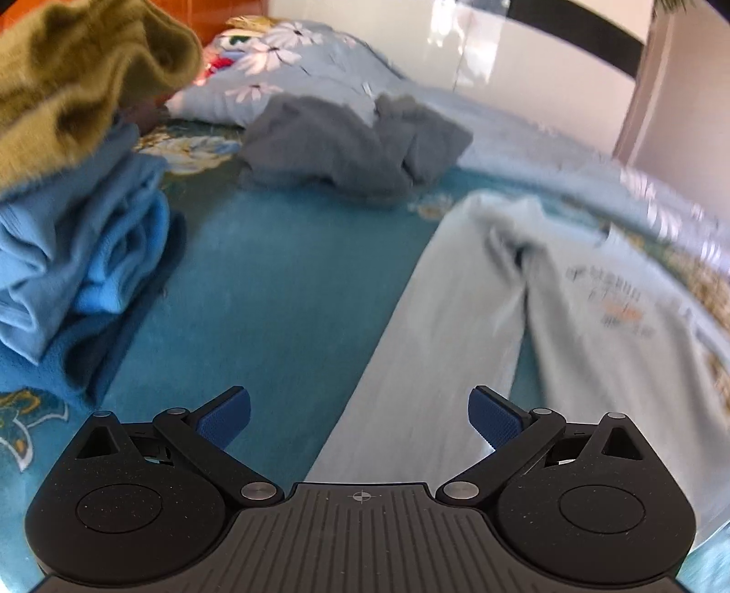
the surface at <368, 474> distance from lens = 0.16 m
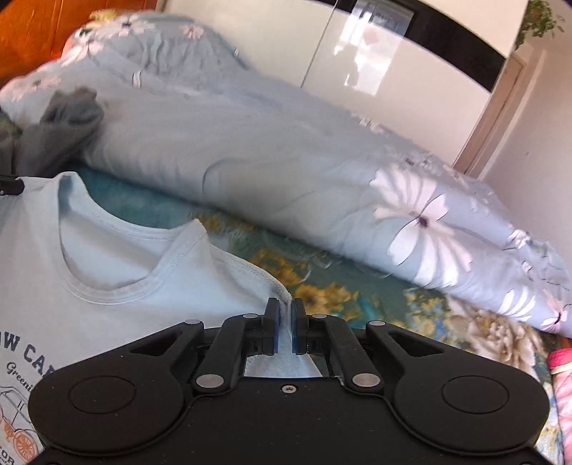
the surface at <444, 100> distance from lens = 1.20 m
